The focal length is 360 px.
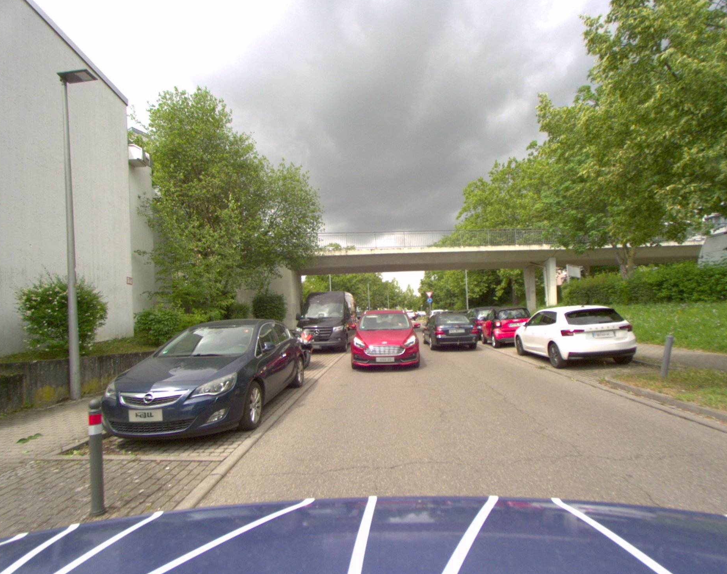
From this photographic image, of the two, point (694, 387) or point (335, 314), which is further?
point (335, 314)

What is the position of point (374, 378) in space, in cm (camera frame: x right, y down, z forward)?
(31, 231, 875)

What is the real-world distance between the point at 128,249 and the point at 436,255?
1838 cm

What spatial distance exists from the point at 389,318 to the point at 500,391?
493 centimetres

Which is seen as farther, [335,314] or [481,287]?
[481,287]

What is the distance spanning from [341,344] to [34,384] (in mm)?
8853

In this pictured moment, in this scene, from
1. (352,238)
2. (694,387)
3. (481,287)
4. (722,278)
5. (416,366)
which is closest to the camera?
(694,387)

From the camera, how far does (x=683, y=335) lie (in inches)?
393

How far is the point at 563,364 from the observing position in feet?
26.0

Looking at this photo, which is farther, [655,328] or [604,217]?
[604,217]

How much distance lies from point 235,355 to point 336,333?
22.3 ft

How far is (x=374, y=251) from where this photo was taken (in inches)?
961

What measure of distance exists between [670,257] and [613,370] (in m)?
25.8

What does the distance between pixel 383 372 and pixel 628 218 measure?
6540 mm

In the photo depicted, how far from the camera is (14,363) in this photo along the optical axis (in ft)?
23.0

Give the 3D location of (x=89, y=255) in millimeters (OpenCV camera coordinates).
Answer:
(-7051, -782, 9555)

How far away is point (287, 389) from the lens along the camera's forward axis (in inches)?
252

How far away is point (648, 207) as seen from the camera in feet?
16.8

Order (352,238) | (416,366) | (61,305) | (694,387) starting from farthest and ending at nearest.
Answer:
(352,238), (416,366), (61,305), (694,387)

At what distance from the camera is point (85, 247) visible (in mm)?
9421

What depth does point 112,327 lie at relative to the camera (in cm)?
1010

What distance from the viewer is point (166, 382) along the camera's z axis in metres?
4.29

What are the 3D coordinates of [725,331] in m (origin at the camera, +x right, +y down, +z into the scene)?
(9.68, 1.20, 9.18)
